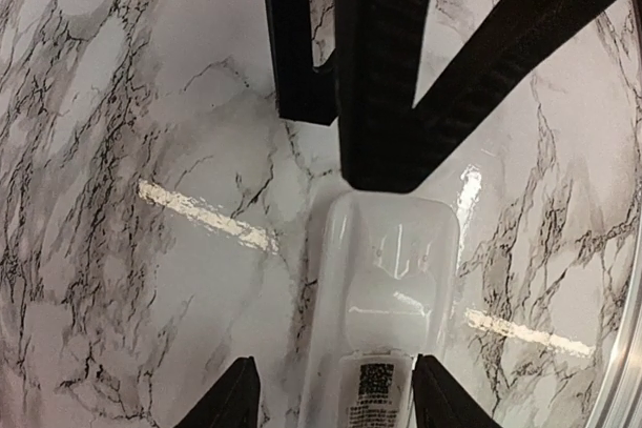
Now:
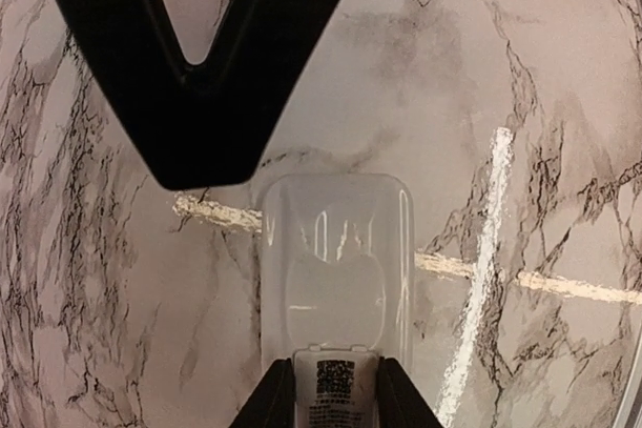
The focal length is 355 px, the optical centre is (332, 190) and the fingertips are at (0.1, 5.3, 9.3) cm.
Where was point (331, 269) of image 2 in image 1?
[394, 282]
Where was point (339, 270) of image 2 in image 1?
[401, 283]
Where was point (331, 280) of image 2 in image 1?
[394, 291]
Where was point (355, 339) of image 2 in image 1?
[404, 344]
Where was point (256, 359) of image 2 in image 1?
[291, 358]
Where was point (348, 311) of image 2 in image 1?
[403, 320]
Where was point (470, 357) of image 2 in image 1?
[478, 368]
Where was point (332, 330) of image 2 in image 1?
[387, 335]
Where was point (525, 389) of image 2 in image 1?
[517, 401]
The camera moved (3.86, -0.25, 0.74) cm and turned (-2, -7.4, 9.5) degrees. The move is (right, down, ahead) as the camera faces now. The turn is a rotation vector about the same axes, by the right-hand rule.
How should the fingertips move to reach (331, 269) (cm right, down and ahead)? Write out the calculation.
In image 1: (394, 282)
Lens distortion: small
Corrected for the turn = (394, 282) rotated by (2, 7.4, -9.5) degrees = (456, 256)
Disparity in x = 456 - 331 = 125 px
Pixels from centre = 456 - 332 = 124 px
Depth = (focal length · move right - pixels from centre · move ahead) / disparity = (355 · 3.86 - 124 · 0.74) / 125 = (1370.3 - 91.76) / 125 = 1278.54 / 125 = 10.2 cm
Right of the camera = (x - centre x) · depth / focal length = (331 - 332) · 10.2 / 355 = 0.0 cm
Down from the camera = (y - centre y) · depth / focal length = (269 - 190) · 10.2 / 355 = 2.3 cm
From the fingertips = (right, down, depth) - fingertips = (0.0, 2.3, 10.2) - (0.1, 5.3, 9.3) = (-0.1, -3.0, 0.9) cm
Would closing now pinch that exact spot? no
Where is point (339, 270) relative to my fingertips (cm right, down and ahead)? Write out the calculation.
In image 1: (401, 283)
Lens distortion: small
Corrected for the turn = (401, 283) rotated by (2, 7.4, -9.5) degrees = (463, 256)
Disparity in x = 463 - 339 = 124 px
Pixels from centre = 463 - 332 = 131 px
Depth = (focal length · move right - pixels from centre · move ahead) / disparity = (355 · 3.86 - 131 · 0.74) / 124 = (1370.3 - 96.94) / 124 = 1273.36 / 124 = 10.3 cm
Right of the camera = (x - centre x) · depth / focal length = (339 - 332) · 10.3 / 355 = 0.2 cm
Down from the camera = (y - centre y) · depth / focal length = (270 - 190) · 10.3 / 355 = 2.3 cm
From the fingertips = (right, down, depth) - fingertips = (0.2, 2.3, 10.3) - (0.1, 5.3, 9.3) = (0.1, -3.0, 1.0) cm
Would closing now pinch that exact spot? no
